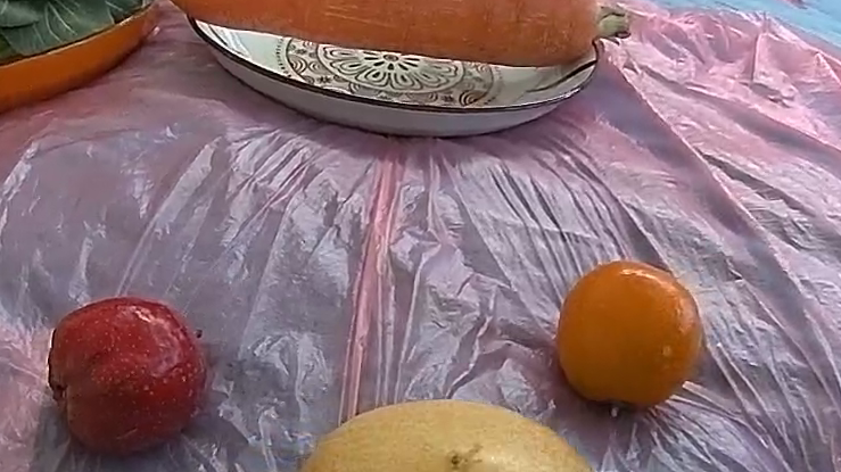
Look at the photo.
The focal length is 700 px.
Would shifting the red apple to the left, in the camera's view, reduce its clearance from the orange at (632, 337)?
No
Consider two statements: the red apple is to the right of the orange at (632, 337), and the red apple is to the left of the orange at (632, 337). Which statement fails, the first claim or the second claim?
The first claim
